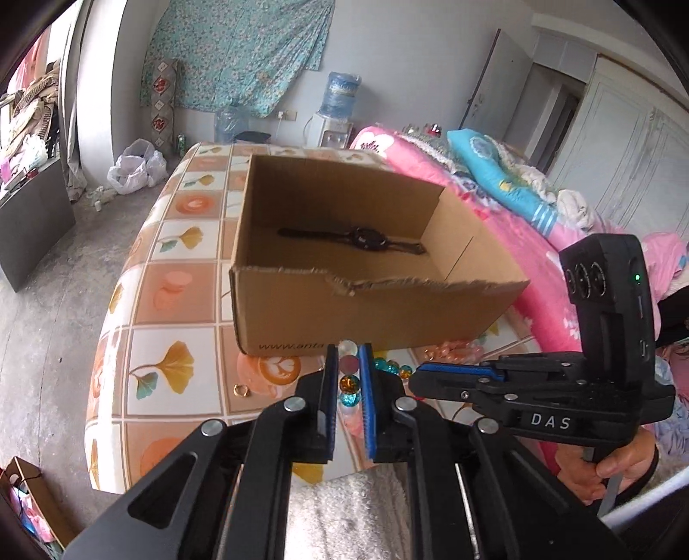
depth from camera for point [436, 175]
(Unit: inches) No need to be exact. Around 26in.
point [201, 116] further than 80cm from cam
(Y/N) Y.
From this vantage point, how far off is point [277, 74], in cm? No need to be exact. Around 145cm.
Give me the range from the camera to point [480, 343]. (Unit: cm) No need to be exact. Around 32cm.
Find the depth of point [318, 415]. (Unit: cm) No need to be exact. Around 8cm.
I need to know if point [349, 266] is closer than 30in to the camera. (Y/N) Y.
